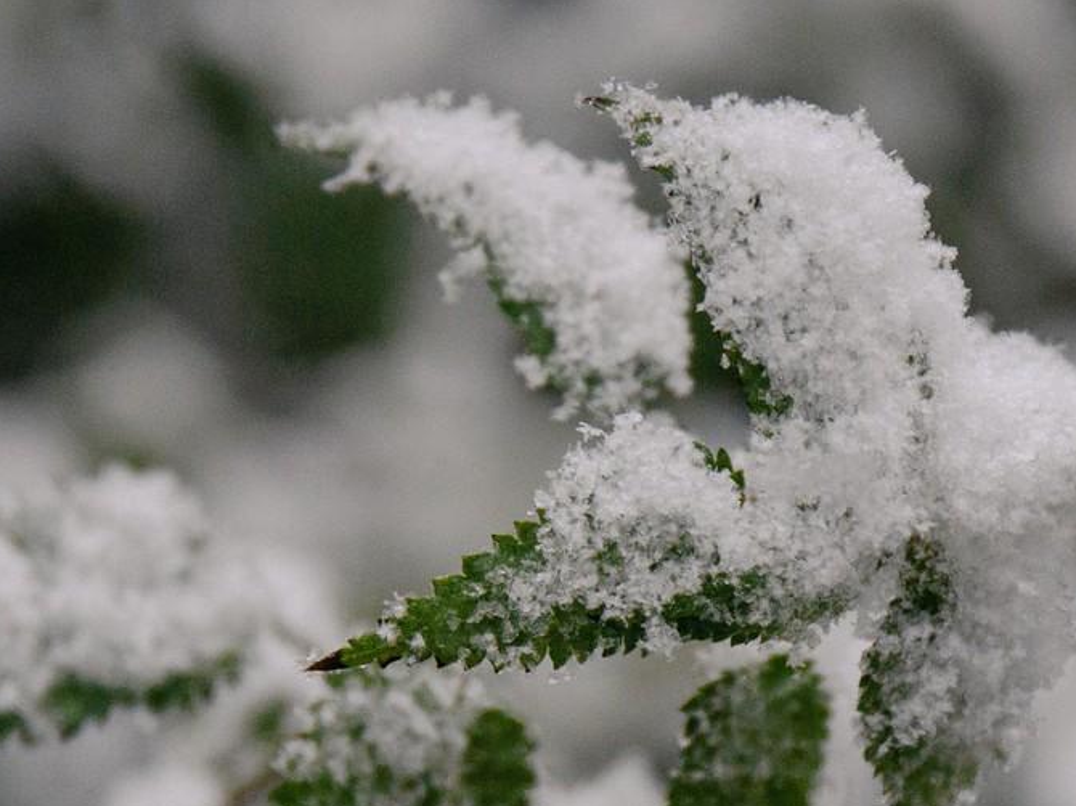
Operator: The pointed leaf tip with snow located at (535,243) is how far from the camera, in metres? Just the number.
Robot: 0.285
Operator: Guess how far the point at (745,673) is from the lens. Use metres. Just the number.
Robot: 0.277
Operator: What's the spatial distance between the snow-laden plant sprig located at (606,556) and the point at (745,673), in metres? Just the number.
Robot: 0.025
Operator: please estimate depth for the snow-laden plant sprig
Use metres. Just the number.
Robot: 0.257
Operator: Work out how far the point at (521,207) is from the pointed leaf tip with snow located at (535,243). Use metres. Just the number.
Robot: 0.004
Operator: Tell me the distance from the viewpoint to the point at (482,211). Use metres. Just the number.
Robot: 0.285
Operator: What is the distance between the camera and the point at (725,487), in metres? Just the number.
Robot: 0.265
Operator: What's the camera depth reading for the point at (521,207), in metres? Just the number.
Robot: 0.286
